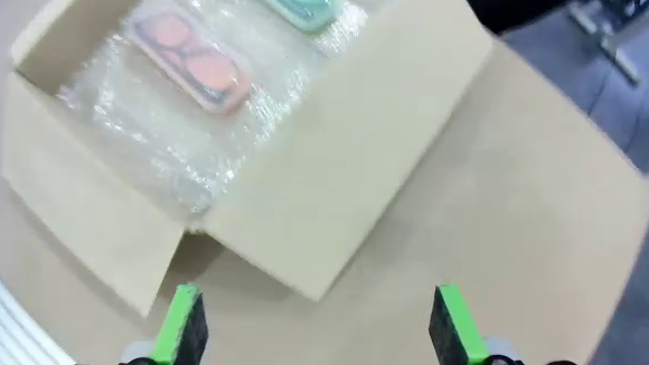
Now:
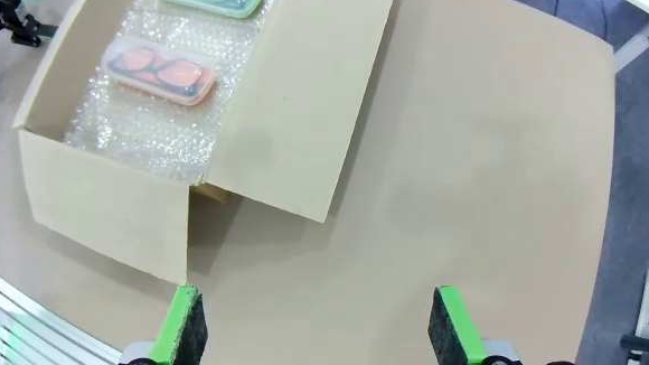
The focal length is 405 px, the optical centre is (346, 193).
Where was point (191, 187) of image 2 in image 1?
[186, 231]
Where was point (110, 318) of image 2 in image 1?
[54, 307]
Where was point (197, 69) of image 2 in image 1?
[233, 74]
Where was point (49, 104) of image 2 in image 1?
[54, 49]
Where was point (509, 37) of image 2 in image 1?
[569, 157]
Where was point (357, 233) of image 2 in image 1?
[346, 318]
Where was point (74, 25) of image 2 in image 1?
out of view
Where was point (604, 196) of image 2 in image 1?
[593, 348]
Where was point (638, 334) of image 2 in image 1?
out of view
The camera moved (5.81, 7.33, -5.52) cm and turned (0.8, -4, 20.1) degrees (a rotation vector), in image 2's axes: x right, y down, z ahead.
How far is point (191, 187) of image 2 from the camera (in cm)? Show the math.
Same point in image 1: (186, 231)
Lens distortion: too large to triangulate
Estimated depth ~ 35.2 cm
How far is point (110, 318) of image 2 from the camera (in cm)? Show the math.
Same point in image 1: (54, 307)
Lens distortion: too large to triangulate
Estimated depth ~ 42.0 cm
